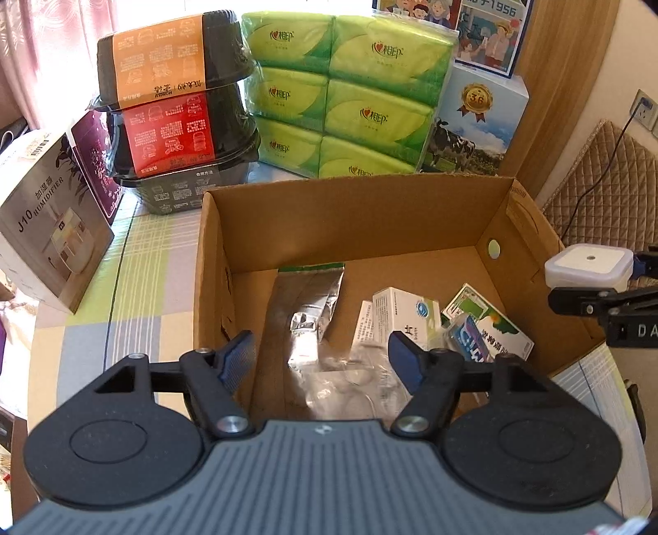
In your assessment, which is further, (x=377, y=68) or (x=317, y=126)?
(x=317, y=126)

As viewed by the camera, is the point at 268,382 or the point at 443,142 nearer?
the point at 268,382

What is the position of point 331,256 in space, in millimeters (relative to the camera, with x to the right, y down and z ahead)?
(11, -6, 356)

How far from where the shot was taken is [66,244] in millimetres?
267

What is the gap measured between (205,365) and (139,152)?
315 millimetres

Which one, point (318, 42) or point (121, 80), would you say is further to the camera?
point (318, 42)

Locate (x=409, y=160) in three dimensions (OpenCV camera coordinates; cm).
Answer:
(10.7, -12.4, 35.3)

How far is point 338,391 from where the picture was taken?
0.22m

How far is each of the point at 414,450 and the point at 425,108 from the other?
335mm

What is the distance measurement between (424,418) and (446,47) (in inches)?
12.60

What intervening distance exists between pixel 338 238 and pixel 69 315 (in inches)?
14.03

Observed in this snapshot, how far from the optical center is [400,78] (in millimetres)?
283

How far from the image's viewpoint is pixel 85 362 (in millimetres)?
260

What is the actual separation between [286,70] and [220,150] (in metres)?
0.13

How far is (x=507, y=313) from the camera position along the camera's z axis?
1.111 feet

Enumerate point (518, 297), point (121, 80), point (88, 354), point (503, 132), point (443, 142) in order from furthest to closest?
1. point (443, 142)
2. point (503, 132)
3. point (518, 297)
4. point (88, 354)
5. point (121, 80)

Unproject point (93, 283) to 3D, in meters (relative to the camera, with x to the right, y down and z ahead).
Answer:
(-0.302, 0.030, 0.321)

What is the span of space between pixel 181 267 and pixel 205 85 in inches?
8.50

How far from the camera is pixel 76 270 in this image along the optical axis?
0.29 m

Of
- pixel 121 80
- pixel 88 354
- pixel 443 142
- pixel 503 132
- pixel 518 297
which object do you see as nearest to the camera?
pixel 121 80

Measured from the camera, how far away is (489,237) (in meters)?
0.36

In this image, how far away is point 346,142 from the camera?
37.8 centimetres

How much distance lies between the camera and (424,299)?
11.34 inches
